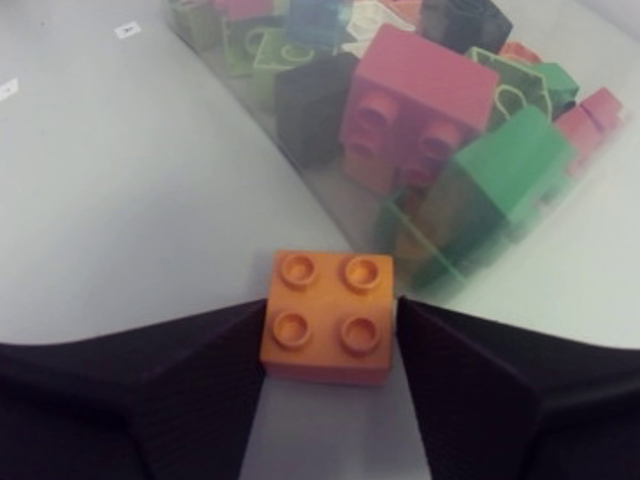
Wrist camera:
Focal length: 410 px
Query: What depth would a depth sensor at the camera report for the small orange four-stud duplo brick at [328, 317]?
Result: 11.8 cm from the camera.
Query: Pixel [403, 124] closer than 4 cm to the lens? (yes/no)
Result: No
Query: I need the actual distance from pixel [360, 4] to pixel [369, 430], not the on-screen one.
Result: Around 10.2 cm, point to point.
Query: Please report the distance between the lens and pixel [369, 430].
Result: Its depth is about 10.3 cm.
